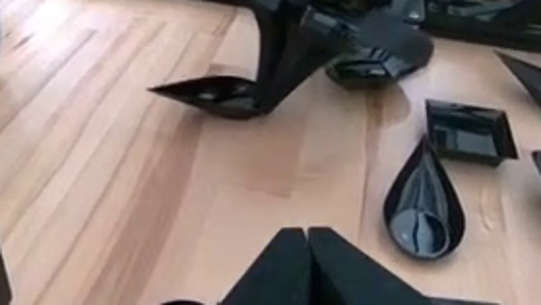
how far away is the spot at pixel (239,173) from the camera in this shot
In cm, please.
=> approximately 42.4 centimetres
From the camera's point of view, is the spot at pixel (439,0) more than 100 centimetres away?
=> nope
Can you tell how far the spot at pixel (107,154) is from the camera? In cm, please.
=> approximately 42.7 centimetres
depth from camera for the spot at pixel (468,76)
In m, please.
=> approximately 0.555 metres
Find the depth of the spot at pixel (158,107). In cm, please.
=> approximately 47.7 centimetres
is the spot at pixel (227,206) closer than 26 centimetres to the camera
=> nope
